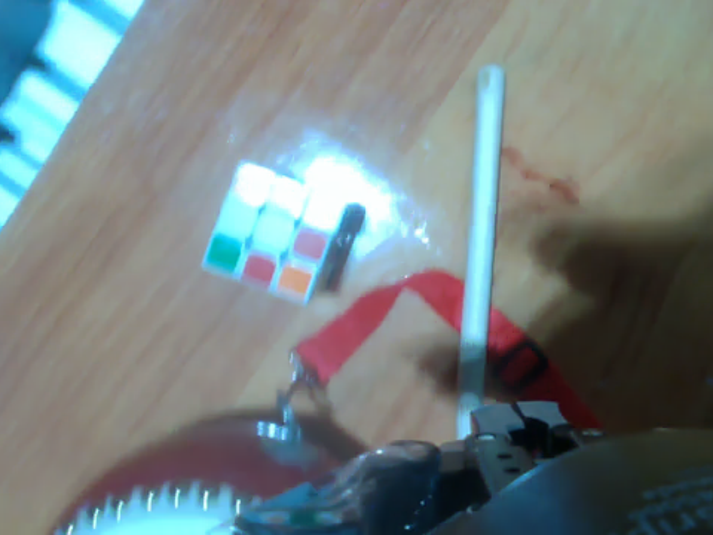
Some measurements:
Work out how far point 382,272 is from the camera's viewpoint. (Unit: inches)

14.8 inches

what is distance of the strap seen at 360,323 to the camera
(Unit: inches)

14.8 inches

What's the camera depth reading for point 155,367 in inches?

15.5 inches

How far back from the lens is point 418,326 in inches?

14.8 inches

Depth estimate for point 220,229, please. (Unit: inches)

12.8 inches

What depth would a depth sensor at the camera report for point 673,244 in inches?

14.1 inches

From the strap seen at 360,323, how far is point 382,272 in inches?

1.2 inches

quick q: point 190,27 under 7 inches from the cam? Return a boolean.

False

